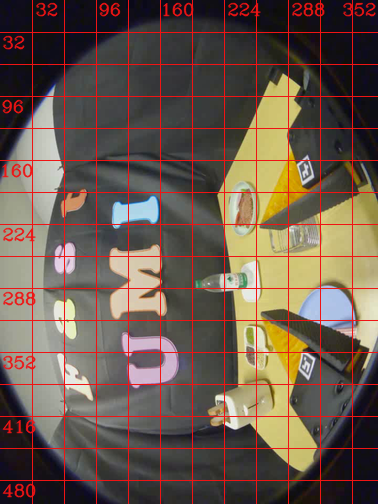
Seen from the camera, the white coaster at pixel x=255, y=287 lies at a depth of 54 cm.
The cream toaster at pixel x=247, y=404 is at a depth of 32 cm.
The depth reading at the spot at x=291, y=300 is 35 cm.
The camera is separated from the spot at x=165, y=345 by 70 cm.
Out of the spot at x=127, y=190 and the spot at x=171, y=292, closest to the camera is the spot at x=171, y=292.
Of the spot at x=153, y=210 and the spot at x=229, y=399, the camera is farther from the spot at x=153, y=210.
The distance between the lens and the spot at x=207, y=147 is 89 cm.
